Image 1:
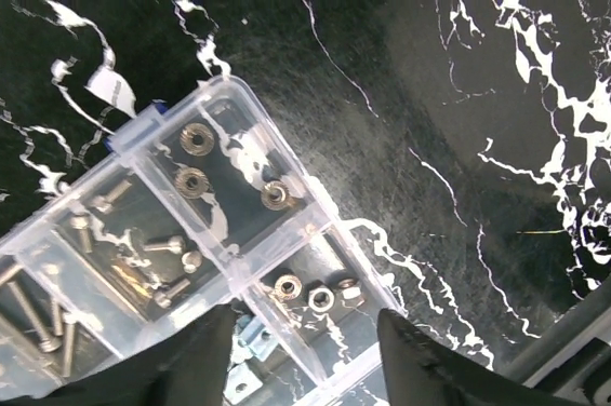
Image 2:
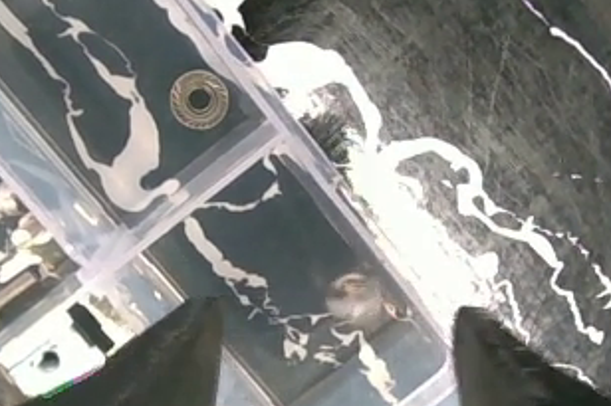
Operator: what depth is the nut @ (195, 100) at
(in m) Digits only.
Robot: 0.185
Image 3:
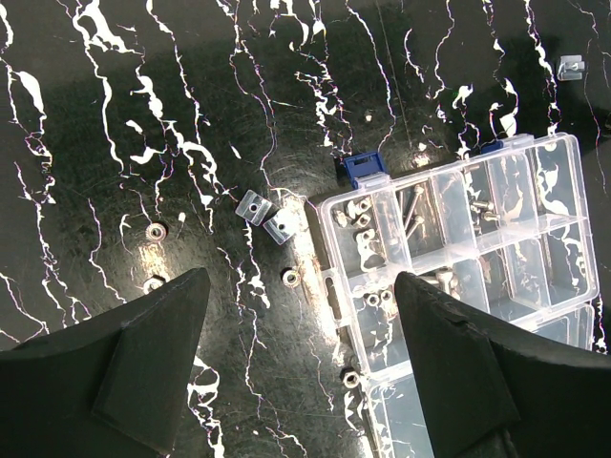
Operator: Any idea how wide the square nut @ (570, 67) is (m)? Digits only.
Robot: 0.022
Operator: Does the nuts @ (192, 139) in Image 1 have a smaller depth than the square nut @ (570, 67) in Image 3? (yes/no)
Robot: Yes
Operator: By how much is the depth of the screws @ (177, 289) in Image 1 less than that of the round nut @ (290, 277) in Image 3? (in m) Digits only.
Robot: 0.081
